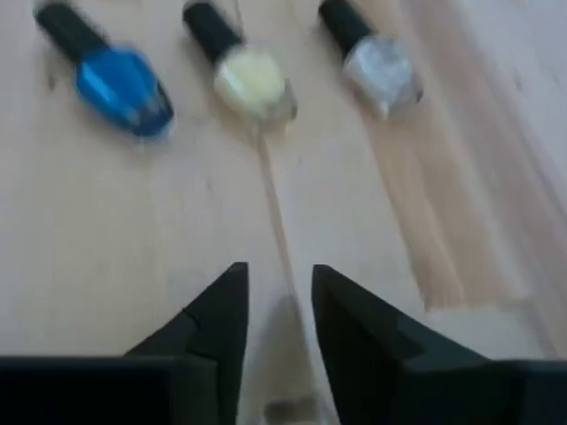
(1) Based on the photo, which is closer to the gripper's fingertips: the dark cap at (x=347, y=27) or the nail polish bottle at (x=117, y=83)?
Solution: The nail polish bottle.
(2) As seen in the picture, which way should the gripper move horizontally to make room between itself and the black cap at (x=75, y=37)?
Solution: Right.
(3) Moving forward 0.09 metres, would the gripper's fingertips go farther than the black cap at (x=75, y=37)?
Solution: Yes.
